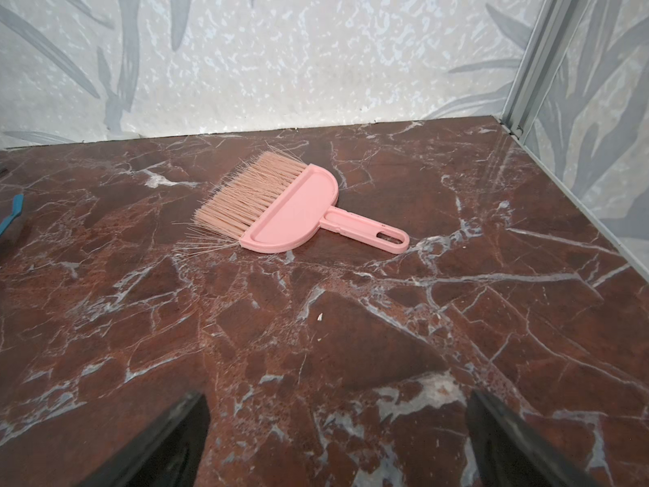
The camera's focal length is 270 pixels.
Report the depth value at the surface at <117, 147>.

0.387 meters

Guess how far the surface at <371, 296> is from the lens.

0.206 meters

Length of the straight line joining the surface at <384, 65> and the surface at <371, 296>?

0.319 meters

